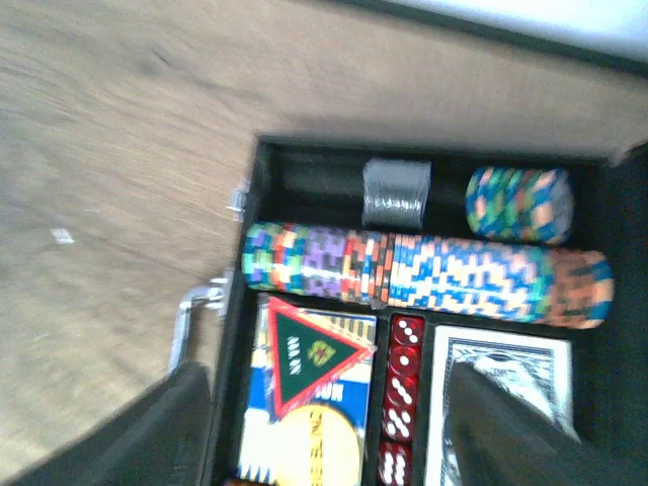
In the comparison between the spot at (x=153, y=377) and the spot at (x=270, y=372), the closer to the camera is the spot at (x=153, y=377).
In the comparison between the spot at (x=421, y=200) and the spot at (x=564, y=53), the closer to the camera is the spot at (x=421, y=200).
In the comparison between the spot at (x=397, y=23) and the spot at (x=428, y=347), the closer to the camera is the spot at (x=428, y=347).
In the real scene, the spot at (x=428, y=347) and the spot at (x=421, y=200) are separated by 79 millimetres, point to point.
